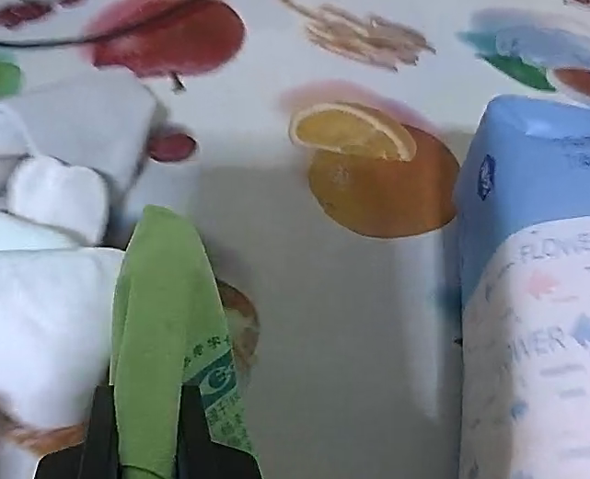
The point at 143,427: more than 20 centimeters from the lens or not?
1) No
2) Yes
1

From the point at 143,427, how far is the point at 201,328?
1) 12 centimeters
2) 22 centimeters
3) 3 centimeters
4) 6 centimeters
3

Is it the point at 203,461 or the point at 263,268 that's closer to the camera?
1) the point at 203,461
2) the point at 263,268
1

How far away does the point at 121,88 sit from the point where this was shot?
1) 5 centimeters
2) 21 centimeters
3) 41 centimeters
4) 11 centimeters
2

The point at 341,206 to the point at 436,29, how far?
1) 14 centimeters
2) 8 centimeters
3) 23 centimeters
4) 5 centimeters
1

